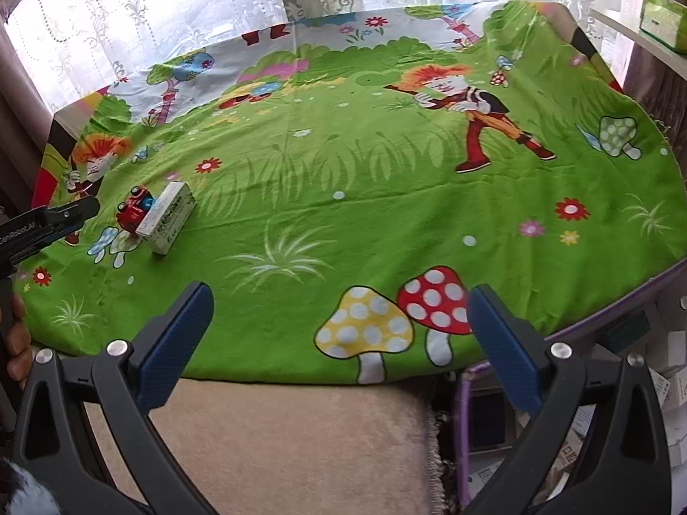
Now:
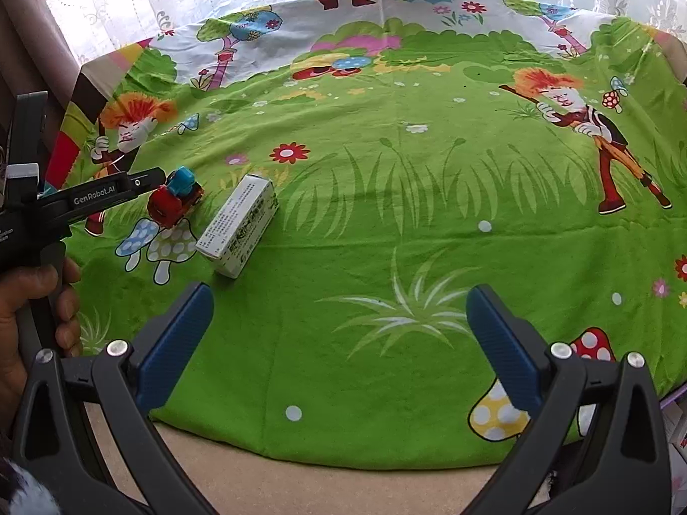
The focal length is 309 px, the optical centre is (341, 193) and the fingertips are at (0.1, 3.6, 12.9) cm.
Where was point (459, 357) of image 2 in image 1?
[308, 290]
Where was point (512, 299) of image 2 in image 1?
[356, 246]
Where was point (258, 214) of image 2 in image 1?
[178, 207]
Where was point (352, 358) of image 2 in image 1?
[233, 296]
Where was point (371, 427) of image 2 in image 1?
[242, 344]
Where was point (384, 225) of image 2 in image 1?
[264, 205]
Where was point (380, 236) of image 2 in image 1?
[260, 212]
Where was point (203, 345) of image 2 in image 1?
[142, 303]
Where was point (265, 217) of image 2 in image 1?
[185, 210]
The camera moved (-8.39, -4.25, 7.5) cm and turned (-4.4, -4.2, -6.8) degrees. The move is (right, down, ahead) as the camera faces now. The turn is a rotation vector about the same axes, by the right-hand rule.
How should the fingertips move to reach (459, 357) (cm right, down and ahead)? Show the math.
Match in image 1: (308, 290)
Lens distortion: too large to triangulate
Estimated depth: about 15.1 cm
Right of the camera: about 6.9 cm
Down from the camera: about 9.5 cm
Offset = (right, down, depth) - fingertips = (6.9, 9.5, 15.1) - (0.1, 3.6, 12.9) = (6.8, 5.9, 2.2) cm
Between the fingers? no
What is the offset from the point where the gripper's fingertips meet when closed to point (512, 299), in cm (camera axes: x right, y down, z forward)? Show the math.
Match in image 1: (356, 246)
Lens distortion: too large to triangulate
Estimated depth: about 16.6 cm
Right of the camera: about 10.9 cm
Down from the camera: about 6.8 cm
Offset = (right, down, depth) - fingertips = (10.9, 6.8, 16.6) - (0.1, 3.6, 12.9) = (10.8, 3.2, 3.7) cm
Between the fingers? no
